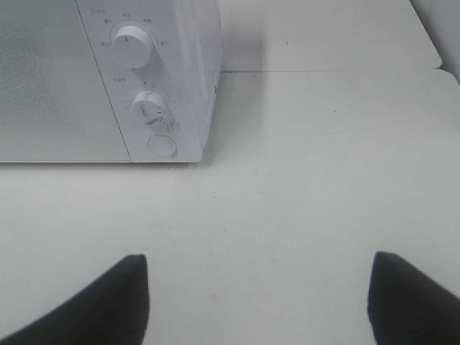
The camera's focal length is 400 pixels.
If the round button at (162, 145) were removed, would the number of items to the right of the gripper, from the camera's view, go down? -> no
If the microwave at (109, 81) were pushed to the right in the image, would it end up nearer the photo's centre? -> yes
